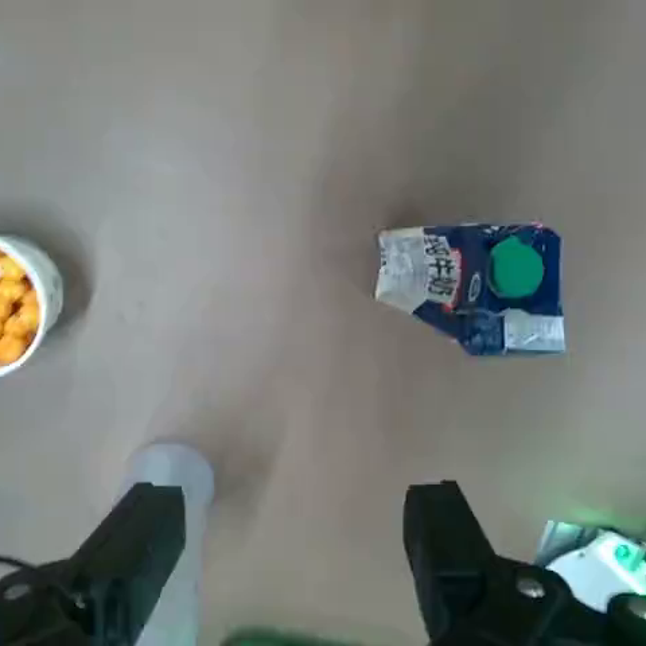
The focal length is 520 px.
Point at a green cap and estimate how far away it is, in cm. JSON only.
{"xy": [517, 263], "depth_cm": 30.9}
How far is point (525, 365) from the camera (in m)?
0.536
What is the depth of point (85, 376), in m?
0.475
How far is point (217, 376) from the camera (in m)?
0.493
